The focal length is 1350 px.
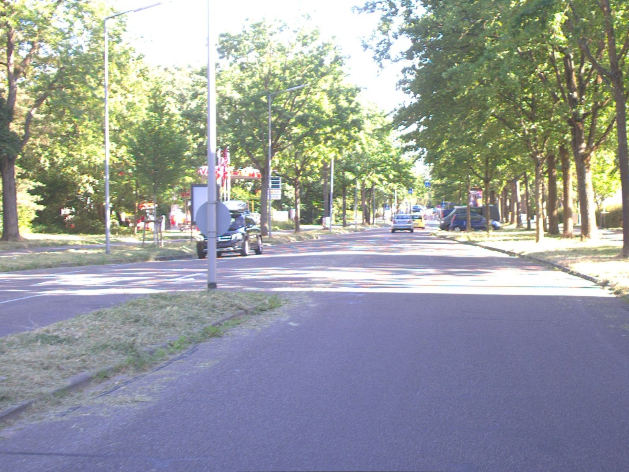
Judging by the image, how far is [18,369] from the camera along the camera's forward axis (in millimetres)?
11637

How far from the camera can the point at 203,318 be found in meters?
17.2

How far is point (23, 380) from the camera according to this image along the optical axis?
1095cm

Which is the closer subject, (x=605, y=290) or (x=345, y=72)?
(x=605, y=290)

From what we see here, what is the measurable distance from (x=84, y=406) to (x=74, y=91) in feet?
149

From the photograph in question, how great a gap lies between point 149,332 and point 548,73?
42.4 meters

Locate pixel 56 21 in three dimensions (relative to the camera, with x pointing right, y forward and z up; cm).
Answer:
(-1025, 5348, 845)

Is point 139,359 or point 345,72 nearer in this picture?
point 139,359

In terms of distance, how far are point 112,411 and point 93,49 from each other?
4724 centimetres

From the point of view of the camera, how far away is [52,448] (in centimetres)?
867

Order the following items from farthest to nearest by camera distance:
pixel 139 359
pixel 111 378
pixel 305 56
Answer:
pixel 305 56
pixel 139 359
pixel 111 378

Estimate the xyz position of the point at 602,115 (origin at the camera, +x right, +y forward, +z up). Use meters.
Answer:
(10.89, 50.84, 4.51)

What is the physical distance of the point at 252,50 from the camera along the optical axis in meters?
77.0

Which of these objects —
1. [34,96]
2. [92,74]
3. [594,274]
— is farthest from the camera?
[34,96]

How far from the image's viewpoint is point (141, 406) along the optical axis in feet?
34.2

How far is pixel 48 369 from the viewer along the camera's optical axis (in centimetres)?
1186

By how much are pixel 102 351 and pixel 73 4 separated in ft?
140

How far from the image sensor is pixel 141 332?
595 inches

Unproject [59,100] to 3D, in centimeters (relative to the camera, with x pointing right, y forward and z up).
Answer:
(-1122, 5939, 593)

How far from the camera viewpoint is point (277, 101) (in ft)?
255

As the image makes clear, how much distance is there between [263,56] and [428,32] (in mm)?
28726

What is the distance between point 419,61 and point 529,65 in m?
5.08

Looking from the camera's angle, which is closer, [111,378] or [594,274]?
[111,378]
